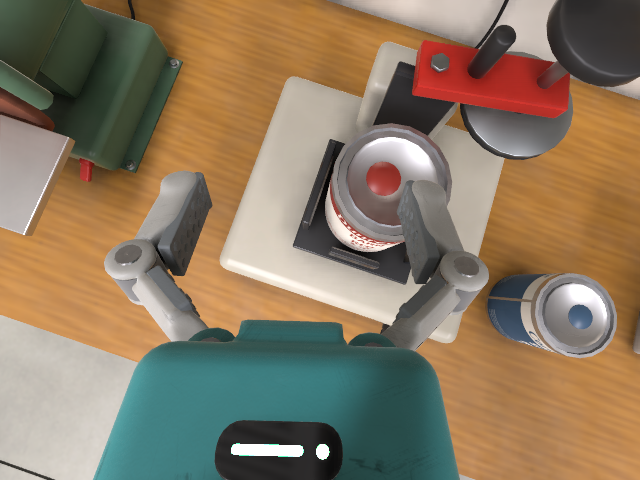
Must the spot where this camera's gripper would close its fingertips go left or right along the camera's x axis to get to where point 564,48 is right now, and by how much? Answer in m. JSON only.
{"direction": "right", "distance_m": 0.154}

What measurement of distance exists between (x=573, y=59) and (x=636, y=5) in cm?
5.4

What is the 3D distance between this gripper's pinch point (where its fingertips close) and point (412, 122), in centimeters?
25.8

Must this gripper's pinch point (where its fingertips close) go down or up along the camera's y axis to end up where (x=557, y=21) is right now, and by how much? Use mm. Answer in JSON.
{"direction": "up", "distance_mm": 115}

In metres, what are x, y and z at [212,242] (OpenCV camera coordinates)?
(-0.181, 0.004, 0.545)

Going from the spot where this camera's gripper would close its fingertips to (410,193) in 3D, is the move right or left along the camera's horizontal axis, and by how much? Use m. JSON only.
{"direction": "right", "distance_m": 0.036}

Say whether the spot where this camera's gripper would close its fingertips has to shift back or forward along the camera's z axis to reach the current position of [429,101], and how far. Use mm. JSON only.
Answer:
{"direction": "forward", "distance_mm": 174}

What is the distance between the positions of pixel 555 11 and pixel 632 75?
60 millimetres

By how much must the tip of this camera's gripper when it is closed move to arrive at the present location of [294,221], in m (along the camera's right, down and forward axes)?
(-0.029, -0.007, 0.322)

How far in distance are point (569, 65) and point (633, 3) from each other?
5.4 cm

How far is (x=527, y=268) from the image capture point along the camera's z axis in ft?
1.806

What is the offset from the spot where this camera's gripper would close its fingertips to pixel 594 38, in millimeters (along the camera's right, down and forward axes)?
(170, -103, 76)

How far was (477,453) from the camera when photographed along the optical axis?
0.512m

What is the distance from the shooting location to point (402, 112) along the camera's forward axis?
32.2 cm

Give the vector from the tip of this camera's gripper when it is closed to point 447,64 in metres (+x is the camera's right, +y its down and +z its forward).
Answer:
(0.104, -0.118, 0.132)

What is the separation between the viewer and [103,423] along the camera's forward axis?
1.341 m

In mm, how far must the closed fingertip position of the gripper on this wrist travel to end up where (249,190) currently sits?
344

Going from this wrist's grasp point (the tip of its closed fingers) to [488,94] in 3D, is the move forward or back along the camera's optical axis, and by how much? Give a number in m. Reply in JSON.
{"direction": "forward", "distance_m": 0.135}

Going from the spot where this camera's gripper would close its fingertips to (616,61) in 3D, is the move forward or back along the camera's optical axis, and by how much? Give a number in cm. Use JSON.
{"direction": "forward", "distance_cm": 7.4}

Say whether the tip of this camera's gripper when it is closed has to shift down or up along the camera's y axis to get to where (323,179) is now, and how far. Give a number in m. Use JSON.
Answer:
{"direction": "up", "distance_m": 0.050}
